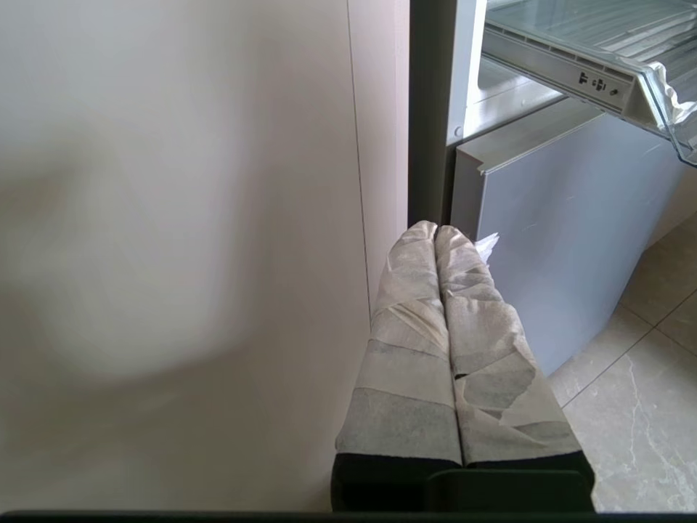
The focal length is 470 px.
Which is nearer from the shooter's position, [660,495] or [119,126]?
[119,126]

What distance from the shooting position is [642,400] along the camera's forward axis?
3.650 feet

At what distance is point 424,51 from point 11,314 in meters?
0.43

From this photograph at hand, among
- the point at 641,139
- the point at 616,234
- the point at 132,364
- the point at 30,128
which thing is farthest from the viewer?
the point at 616,234

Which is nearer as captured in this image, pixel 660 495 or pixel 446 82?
pixel 446 82

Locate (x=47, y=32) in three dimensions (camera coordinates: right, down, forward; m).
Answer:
(-0.174, -0.133, 0.294)

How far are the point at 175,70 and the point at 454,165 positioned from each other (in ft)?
1.06

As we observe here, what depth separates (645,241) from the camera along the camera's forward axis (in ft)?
3.24

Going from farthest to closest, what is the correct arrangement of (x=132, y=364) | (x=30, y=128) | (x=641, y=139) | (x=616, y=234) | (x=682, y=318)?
(x=682, y=318)
(x=616, y=234)
(x=641, y=139)
(x=132, y=364)
(x=30, y=128)

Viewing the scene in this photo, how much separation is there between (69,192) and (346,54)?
243 mm

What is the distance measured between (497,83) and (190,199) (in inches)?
14.20

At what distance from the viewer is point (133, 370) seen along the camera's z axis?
47.6 centimetres

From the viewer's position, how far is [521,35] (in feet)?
1.55

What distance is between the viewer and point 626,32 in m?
0.63

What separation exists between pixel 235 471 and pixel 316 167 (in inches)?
18.62

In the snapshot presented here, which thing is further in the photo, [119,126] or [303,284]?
[303,284]

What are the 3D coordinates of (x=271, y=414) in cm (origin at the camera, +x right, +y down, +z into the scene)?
(-10.4, 21.1, 66.5)

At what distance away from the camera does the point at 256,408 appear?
0.63m

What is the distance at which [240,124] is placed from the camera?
0.40 meters

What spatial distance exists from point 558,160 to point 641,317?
96.6 centimetres

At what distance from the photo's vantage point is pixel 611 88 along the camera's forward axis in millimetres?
418

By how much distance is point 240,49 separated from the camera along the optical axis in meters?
0.36

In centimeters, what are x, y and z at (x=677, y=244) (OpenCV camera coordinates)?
(108.3, -5.7, 146.4)
